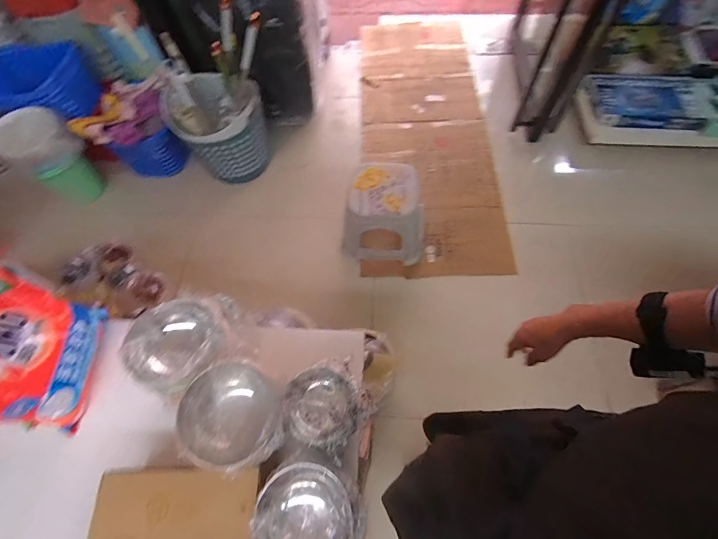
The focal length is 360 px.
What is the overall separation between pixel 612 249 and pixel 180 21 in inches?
74.73

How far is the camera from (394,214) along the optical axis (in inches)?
50.27

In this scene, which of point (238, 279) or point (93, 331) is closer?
point (93, 331)

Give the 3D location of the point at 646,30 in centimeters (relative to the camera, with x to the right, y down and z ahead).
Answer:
(138.2, -114.5, 171.4)

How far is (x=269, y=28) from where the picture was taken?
1399 millimetres

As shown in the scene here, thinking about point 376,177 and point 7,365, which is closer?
point 7,365

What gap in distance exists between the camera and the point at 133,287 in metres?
1.020

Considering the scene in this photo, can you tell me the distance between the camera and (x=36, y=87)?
152.5 centimetres

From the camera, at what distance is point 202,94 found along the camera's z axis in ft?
4.893

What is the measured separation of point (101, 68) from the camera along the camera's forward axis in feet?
5.641

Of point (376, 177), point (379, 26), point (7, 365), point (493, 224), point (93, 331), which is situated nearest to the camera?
point (7, 365)

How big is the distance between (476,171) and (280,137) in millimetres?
970

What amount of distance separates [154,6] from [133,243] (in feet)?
3.262

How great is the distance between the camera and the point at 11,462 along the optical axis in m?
0.775

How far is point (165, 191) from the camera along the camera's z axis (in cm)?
172.9

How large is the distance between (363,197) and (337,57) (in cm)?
128.2

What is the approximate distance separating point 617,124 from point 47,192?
8.300 feet

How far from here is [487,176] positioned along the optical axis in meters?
1.668

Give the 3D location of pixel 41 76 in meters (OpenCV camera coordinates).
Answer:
(-1.345, -0.817, 1.510)

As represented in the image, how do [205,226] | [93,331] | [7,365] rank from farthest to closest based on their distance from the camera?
[205,226]
[93,331]
[7,365]

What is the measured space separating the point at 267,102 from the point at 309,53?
28.5cm

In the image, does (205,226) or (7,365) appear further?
(205,226)

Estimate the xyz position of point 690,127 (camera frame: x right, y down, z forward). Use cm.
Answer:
(142.6, -61.1, 153.6)
